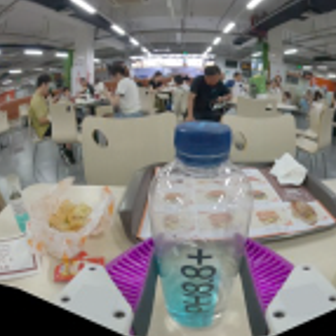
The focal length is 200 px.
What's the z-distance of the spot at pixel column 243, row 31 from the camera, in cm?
596.2
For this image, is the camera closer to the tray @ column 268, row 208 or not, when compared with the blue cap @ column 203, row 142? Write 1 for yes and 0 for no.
0
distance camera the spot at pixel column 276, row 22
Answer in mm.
4000
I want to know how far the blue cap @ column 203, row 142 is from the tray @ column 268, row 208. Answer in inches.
12.8
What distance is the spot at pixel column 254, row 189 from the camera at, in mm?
415
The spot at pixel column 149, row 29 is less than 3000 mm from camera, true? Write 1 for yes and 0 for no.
0
